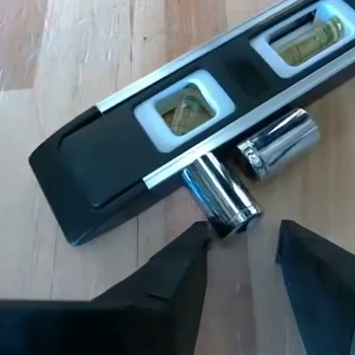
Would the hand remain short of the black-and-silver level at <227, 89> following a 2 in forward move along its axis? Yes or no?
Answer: no
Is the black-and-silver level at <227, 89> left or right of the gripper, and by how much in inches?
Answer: left by 0.3
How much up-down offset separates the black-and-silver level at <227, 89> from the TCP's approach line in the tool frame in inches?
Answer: up by 1.8
